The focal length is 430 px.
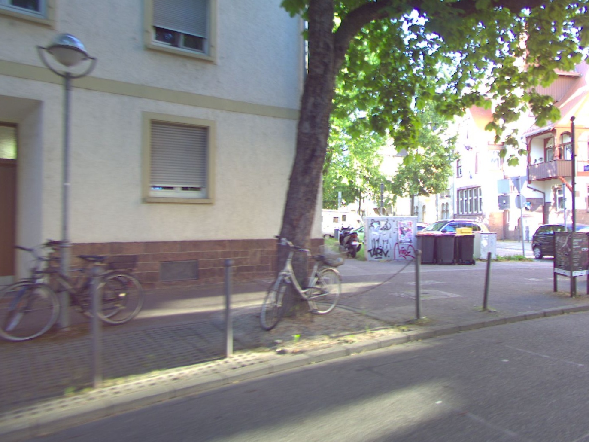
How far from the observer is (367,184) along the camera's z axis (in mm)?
42599

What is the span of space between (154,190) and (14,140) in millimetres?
2560

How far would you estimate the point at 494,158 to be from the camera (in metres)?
40.4

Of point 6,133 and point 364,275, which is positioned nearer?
point 6,133

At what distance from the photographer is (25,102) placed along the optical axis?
796cm

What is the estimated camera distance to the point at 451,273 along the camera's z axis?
11.2 m

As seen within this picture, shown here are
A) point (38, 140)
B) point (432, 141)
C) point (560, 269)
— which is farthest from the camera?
point (432, 141)

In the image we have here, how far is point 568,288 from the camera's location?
886 cm

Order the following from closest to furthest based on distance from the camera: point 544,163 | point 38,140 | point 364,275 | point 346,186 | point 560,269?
1. point 38,140
2. point 560,269
3. point 364,275
4. point 544,163
5. point 346,186

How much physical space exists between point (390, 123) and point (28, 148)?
290 inches

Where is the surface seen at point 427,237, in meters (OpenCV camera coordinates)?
(4.63, 0.54, 14.48)

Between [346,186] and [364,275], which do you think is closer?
[364,275]

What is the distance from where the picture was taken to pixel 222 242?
31.3ft

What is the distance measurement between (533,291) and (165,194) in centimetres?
791

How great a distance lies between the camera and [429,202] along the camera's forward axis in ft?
168

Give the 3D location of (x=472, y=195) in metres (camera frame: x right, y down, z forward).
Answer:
(17.95, -2.47, 41.52)

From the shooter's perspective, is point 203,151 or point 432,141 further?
point 432,141

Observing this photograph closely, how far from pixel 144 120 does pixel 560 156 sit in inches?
1297

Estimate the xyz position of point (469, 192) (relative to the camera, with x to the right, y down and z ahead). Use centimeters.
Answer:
(1791, -279, 4219)

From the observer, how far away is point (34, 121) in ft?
26.6

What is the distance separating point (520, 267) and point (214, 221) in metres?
9.51

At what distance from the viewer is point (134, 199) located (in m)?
8.76

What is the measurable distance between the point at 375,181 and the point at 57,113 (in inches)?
1442
